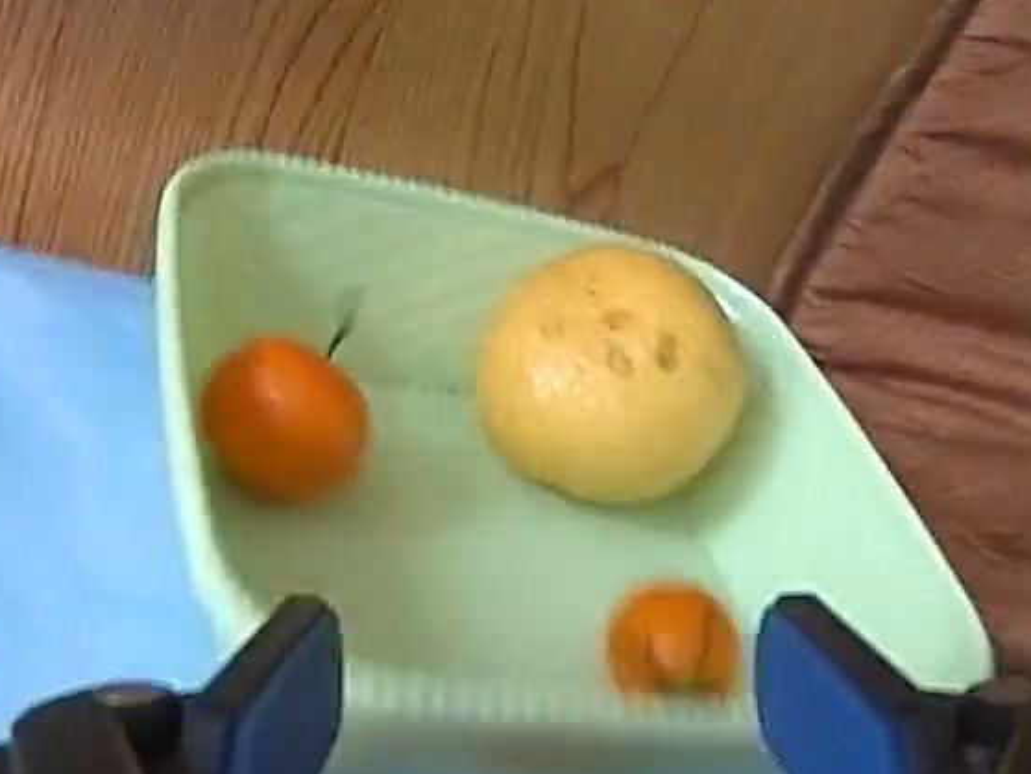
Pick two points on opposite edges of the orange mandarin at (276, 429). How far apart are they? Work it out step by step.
True span ≈ 3.4 cm
Edge pixels: (233, 483), (331, 363)
Span in the image = sqrt((331 - 233)^2 + (483 - 363)^2) = 155 px
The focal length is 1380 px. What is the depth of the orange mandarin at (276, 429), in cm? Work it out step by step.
Depth = focal length * true span / span in the image = 1380 * 3.4 / 155 = 30.3 cm
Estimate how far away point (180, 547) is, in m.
0.286
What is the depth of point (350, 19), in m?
0.384
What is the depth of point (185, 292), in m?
0.282
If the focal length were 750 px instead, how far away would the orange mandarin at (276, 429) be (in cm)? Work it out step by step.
Depth = focal length * true span / span in the image = 750 * 3.4 / 155 = 16.5 cm
